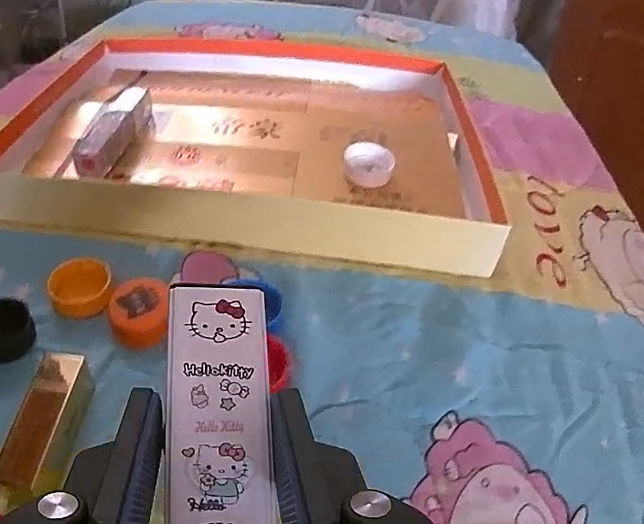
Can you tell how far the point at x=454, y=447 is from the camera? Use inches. about 7.6 inches
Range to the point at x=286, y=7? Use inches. about 25.1 inches
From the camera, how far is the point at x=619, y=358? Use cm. about 23.6 centimetres
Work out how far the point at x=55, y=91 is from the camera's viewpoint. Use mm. about 341 millimetres
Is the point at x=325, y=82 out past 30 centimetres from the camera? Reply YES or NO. YES
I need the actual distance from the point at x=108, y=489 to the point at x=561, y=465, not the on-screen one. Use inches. about 7.2 inches
